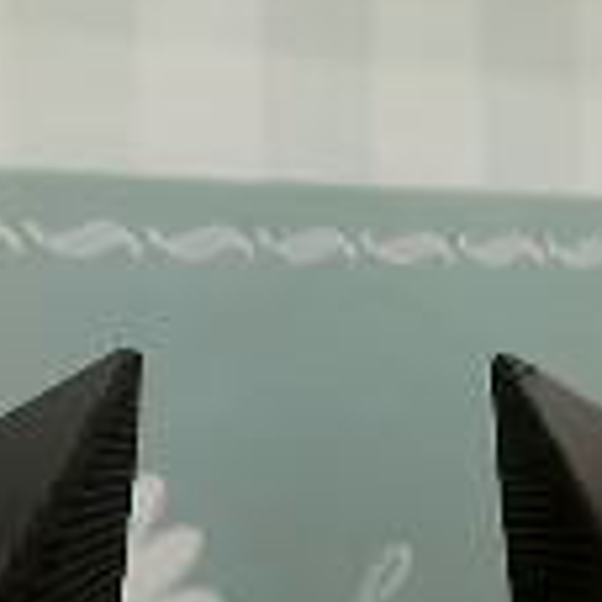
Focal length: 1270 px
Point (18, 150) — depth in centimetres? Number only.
36.2
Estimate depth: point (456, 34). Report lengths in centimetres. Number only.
42.0
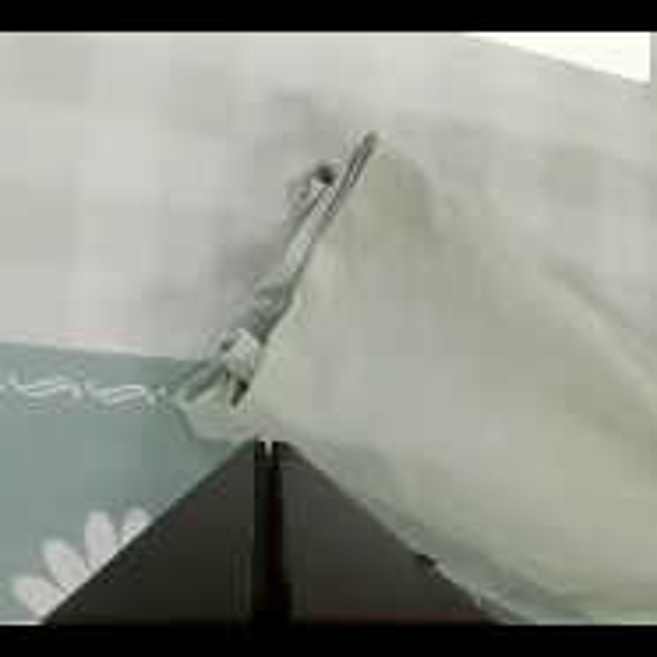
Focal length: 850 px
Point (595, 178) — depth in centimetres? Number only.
54.7
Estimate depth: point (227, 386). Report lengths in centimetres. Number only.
42.0
